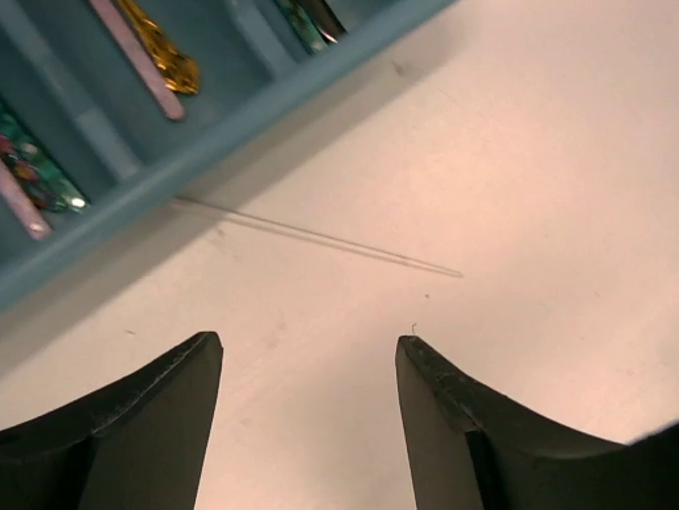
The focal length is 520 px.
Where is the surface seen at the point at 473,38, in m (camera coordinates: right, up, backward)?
(0.109, 0.175, -0.431)

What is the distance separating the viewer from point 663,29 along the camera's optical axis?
467mm

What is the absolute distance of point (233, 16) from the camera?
33.8 centimetres

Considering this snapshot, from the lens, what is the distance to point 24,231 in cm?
34.3

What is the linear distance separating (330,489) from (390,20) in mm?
327

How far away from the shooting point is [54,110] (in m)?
0.344

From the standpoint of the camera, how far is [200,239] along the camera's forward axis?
37.7 centimetres

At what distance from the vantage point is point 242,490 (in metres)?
0.369

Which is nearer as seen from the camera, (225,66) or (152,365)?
(152,365)

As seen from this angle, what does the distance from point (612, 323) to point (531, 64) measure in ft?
0.747

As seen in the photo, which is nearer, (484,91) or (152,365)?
(152,365)

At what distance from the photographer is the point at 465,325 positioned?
412 millimetres

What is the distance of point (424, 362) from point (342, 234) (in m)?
0.285

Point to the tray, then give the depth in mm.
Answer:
(346,54), 312 mm

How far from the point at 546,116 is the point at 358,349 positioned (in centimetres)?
24.9

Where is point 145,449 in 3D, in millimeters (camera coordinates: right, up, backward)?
(-34, -34, -88)

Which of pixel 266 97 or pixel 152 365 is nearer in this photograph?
pixel 152 365

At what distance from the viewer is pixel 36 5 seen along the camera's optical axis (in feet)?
1.145

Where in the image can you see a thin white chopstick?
[320,239]
